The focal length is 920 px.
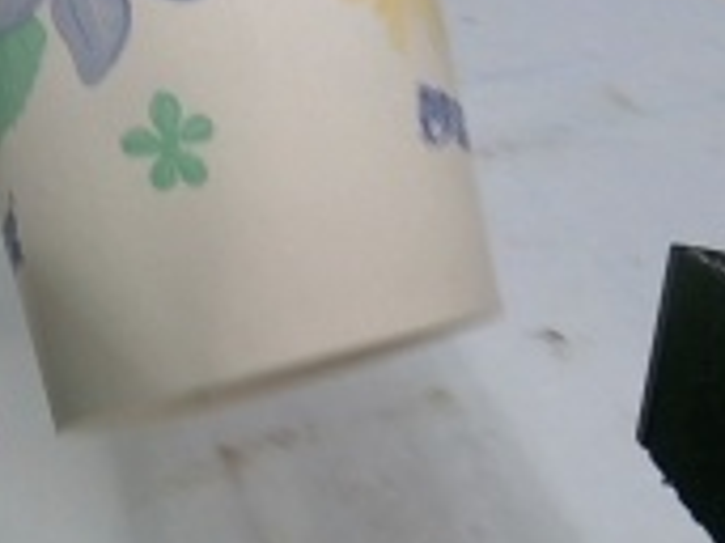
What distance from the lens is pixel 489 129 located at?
0.429 metres

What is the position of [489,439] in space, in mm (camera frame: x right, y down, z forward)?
(37, 50, 279)

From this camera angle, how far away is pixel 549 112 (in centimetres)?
44.3

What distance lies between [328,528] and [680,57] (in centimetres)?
34.5

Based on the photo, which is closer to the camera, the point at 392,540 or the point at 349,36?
the point at 349,36

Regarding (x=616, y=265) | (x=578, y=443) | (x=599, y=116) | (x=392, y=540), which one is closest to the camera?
(x=392, y=540)

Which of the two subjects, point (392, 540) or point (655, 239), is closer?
point (392, 540)

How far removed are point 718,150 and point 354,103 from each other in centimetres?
35.6

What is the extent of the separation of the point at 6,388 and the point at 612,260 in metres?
0.221

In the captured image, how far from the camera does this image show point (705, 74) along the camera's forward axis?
48.2 cm

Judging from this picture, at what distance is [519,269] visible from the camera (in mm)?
347

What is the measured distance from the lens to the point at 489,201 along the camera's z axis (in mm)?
381

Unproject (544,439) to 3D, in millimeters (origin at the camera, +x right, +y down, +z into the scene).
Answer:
(53, 50, 281)

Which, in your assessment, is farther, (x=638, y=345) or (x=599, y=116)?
(x=599, y=116)

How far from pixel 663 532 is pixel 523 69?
0.277 metres

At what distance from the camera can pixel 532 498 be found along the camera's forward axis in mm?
263

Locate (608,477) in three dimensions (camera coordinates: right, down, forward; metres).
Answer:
(0.070, 0.059, 0.272)

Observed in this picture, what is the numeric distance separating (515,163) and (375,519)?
0.655ft

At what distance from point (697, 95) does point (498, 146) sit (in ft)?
0.364

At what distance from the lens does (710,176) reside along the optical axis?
1.331 ft

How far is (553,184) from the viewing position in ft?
1.290

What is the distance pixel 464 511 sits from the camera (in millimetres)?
257

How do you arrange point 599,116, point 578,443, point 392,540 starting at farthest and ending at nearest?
point 599,116 > point 578,443 > point 392,540
